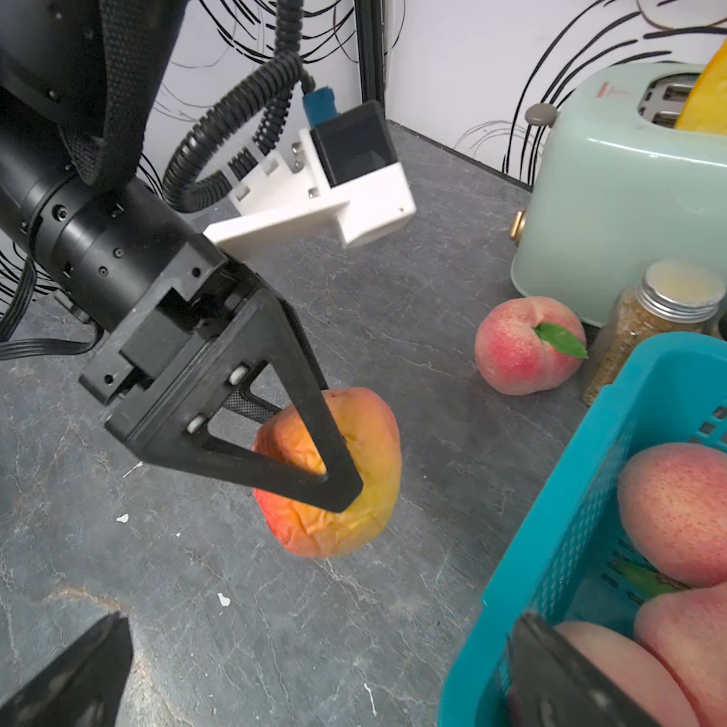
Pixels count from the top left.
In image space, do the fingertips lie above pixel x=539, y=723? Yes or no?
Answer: yes
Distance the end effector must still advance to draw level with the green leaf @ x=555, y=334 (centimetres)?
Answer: approx. 22.0 cm
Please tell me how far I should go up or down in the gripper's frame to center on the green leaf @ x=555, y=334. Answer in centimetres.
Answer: 3.1 cm down
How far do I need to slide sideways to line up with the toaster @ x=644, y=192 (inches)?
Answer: 8.7 in to the right
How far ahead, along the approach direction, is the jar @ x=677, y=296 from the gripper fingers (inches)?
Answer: approx. 7.0 in
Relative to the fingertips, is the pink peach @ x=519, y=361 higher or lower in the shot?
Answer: higher
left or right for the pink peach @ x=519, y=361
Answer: right
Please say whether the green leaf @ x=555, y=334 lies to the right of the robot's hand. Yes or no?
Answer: yes
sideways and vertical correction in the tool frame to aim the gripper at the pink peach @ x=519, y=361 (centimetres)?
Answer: 14.9 cm to the right, 4.9 cm down
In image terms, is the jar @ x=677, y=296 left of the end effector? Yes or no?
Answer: no
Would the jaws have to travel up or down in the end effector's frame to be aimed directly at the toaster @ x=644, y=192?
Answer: up
